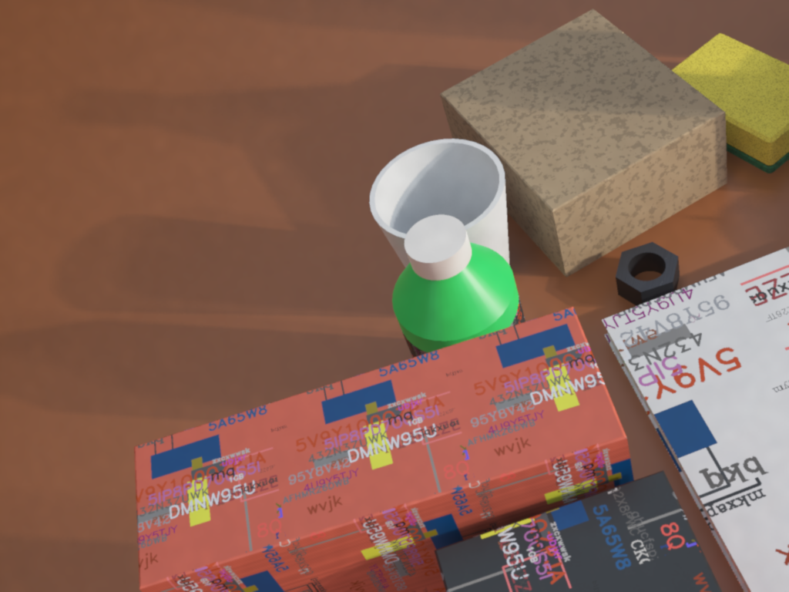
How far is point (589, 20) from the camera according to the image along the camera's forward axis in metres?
0.690

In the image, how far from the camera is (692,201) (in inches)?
25.59

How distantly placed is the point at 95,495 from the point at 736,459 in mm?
359

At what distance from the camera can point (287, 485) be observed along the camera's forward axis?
0.346 m

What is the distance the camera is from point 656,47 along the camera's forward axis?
29.41 inches

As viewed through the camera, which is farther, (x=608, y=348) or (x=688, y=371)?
(x=608, y=348)

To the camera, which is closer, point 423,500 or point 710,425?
point 423,500

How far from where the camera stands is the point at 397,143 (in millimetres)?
752

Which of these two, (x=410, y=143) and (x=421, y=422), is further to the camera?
(x=410, y=143)

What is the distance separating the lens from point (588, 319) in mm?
618

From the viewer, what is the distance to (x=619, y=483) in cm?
34.6

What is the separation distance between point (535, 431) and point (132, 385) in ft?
1.306

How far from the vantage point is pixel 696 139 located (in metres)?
0.614

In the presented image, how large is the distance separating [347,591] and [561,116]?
36.5 cm

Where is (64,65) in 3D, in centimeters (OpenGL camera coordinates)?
(-28.2, 19.7, -92.1)

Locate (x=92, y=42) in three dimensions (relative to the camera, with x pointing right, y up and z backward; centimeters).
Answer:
(-26.1, 21.9, -93.2)

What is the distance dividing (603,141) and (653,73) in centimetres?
6.1
